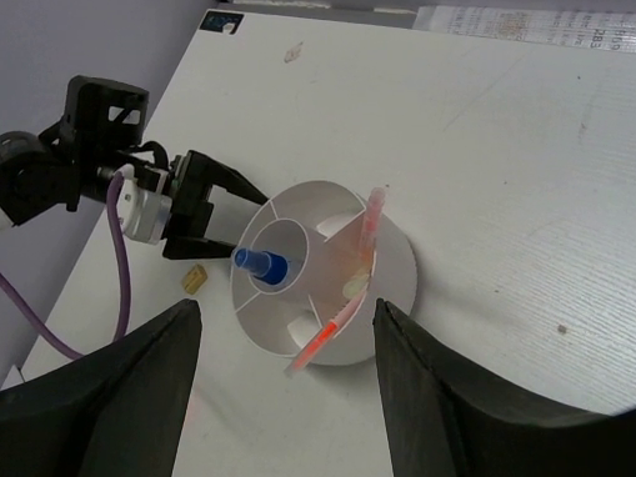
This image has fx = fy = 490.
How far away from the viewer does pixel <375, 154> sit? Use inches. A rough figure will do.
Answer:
~20 inches.
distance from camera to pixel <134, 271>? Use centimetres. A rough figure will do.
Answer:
~71 centimetres.
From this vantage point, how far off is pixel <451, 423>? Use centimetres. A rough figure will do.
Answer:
~7 centimetres.
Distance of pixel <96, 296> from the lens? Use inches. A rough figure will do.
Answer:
~29 inches.
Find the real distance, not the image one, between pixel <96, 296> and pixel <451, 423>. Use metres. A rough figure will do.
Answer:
~0.77 metres.
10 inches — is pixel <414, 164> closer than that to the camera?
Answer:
No.
